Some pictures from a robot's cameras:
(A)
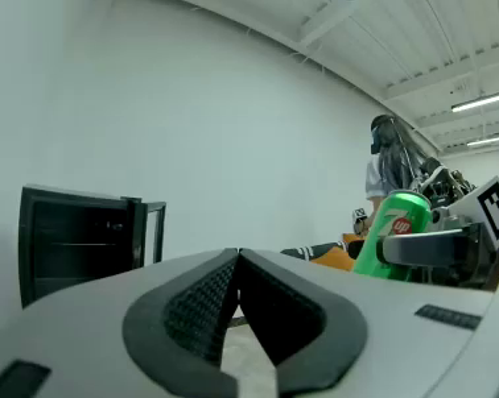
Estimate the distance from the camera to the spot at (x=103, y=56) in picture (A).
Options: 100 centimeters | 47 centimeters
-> 100 centimeters
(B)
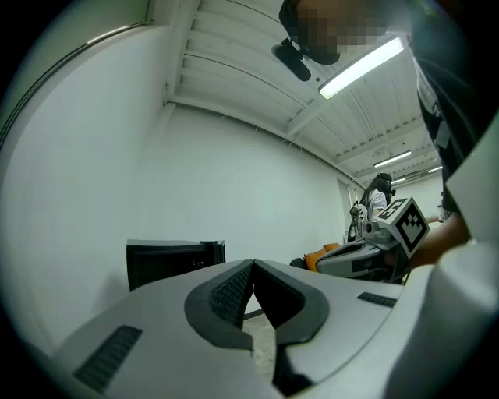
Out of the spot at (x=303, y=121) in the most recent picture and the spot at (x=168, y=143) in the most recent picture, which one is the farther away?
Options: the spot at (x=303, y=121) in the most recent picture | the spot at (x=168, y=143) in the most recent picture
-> the spot at (x=303, y=121) in the most recent picture
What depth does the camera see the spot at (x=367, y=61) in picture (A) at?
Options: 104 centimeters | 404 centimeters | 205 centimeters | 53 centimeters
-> 205 centimeters
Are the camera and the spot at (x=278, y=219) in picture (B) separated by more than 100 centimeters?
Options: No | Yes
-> Yes
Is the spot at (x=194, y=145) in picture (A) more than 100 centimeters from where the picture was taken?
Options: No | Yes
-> Yes
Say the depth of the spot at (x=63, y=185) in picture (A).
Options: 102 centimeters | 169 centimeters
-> 102 centimeters
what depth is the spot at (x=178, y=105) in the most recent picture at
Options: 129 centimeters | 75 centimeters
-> 129 centimeters
